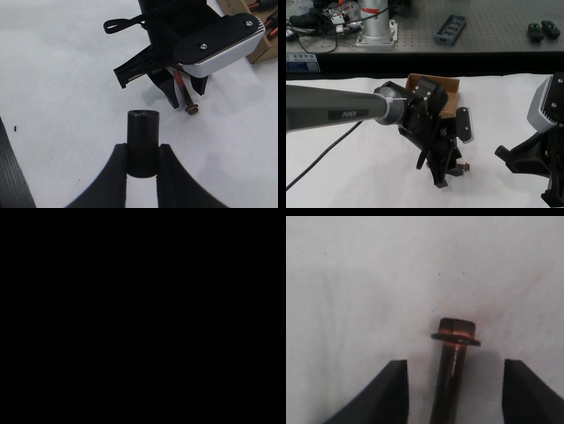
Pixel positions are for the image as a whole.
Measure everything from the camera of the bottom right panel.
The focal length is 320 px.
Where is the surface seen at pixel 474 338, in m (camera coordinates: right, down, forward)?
(0.020, 0.007, 0.128)

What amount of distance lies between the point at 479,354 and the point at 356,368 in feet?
0.17

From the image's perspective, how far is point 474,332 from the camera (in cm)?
13.0

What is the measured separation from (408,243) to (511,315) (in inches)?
2.16

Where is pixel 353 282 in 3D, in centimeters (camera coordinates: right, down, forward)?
(-3.1, -1.7, 14.2)

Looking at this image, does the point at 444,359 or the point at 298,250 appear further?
the point at 298,250

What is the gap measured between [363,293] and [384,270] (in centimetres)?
1.3

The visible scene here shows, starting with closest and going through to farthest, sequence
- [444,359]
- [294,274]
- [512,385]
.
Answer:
[512,385], [444,359], [294,274]

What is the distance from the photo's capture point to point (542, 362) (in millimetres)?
127

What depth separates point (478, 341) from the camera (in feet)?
0.40

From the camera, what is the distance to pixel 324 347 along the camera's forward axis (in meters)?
0.14

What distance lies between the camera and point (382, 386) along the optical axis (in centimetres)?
9.7

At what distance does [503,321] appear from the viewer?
13.1 centimetres

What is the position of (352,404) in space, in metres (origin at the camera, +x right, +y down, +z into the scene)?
(-0.019, 0.022, 0.088)

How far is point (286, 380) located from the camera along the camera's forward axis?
0.14 metres

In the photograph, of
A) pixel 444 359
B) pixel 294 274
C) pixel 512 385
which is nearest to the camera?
pixel 512 385

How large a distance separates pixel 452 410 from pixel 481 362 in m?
0.02

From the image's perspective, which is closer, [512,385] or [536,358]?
[512,385]

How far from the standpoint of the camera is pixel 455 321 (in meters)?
0.13

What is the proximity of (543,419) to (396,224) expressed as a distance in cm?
10.3

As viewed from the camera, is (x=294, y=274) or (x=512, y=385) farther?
(x=294, y=274)

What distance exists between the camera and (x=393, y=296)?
0.456ft
